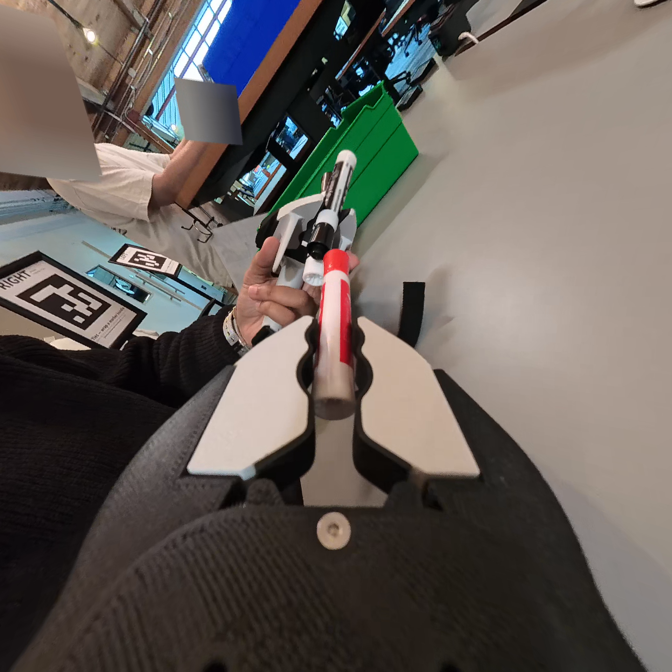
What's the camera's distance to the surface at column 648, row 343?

12.2cm

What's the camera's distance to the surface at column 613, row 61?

22.3cm

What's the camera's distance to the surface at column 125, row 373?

35.6cm

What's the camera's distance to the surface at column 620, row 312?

13.5cm

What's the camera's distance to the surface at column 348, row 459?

21.6cm

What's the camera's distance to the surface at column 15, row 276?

71.0cm

